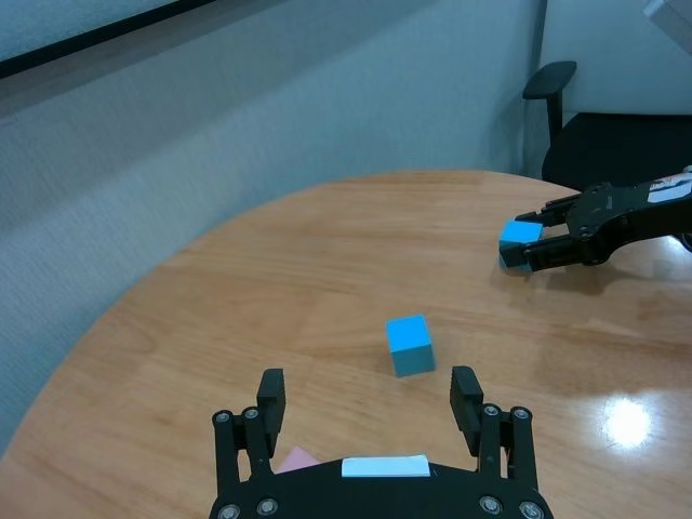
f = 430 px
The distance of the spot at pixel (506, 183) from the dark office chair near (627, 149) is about 79 cm.
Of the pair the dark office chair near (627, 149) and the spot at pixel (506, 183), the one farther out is the dark office chair near (627, 149).
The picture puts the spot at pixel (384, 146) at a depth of 81 cm.
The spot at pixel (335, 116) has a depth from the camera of 69 cm.
